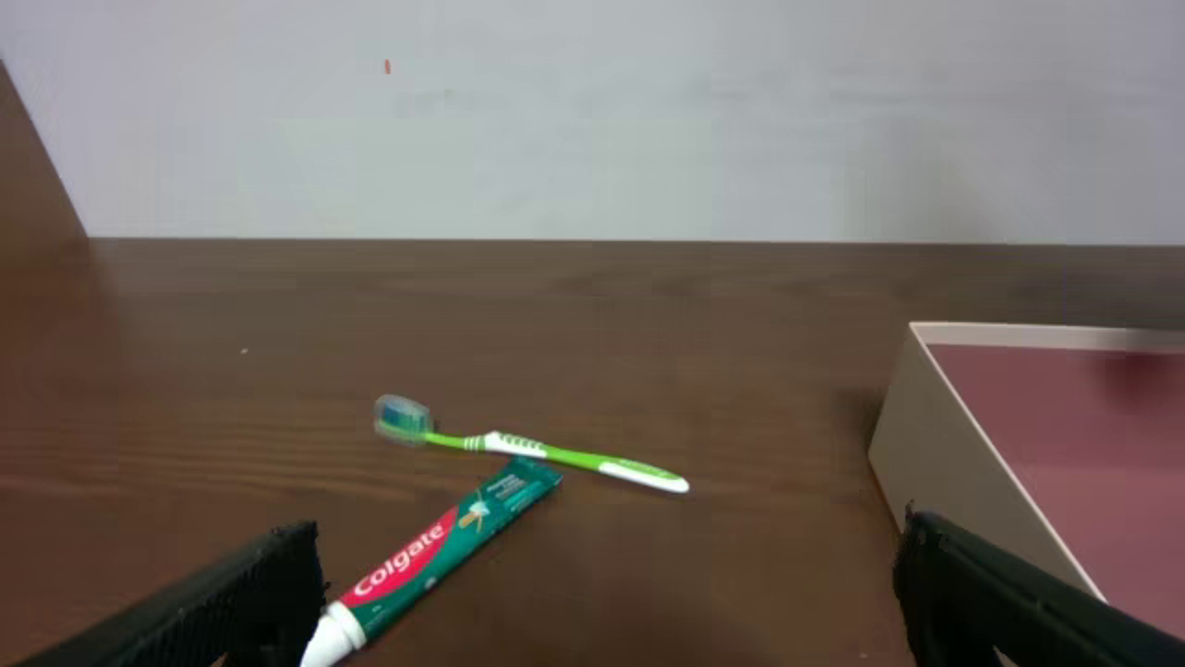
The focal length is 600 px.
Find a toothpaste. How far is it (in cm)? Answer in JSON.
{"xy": [356, 619], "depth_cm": 24.6}
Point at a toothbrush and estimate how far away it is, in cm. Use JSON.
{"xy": [400, 415], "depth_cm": 35.6}
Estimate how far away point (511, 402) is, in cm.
39.7
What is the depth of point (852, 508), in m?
0.32
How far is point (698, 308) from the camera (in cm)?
50.2
